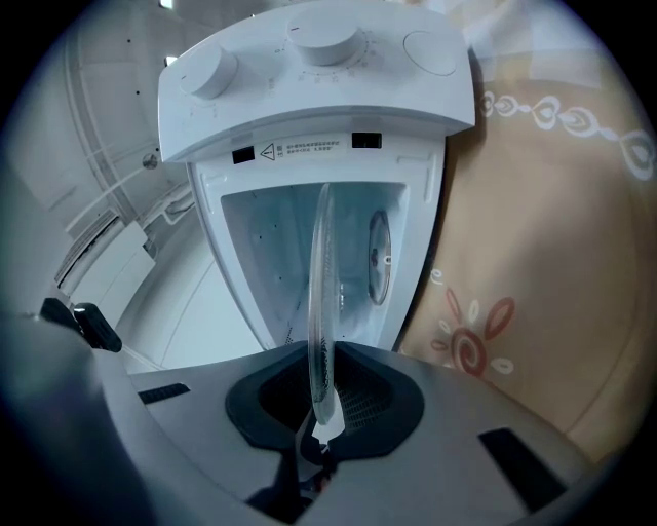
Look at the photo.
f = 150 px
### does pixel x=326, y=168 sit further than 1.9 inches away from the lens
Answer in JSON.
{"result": true}

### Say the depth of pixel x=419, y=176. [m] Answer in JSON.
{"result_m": 0.104}

